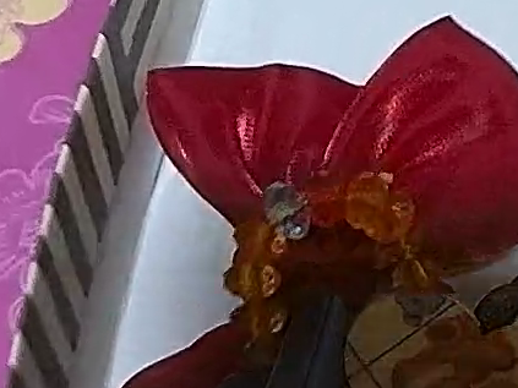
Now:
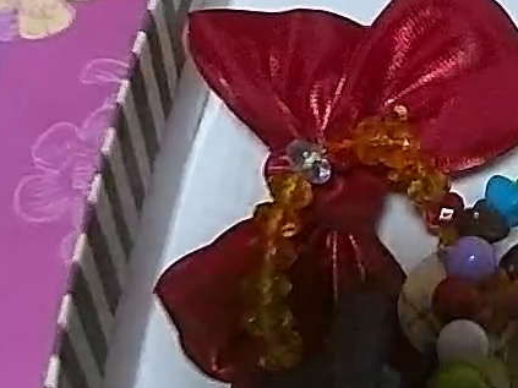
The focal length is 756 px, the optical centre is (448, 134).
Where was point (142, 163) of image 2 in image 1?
[87, 234]
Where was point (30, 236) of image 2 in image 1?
out of view
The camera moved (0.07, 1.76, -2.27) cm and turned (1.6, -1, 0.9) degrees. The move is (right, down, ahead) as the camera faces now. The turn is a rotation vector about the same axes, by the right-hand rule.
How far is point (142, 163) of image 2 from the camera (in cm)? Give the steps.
Same point in image 1: (87, 234)
Lens distortion: too large to triangulate
Depth by eye ≈ 15.3 cm
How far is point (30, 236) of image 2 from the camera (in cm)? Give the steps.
Same point in image 1: out of view, so can't triangulate
Depth by eye ≈ 16.8 cm
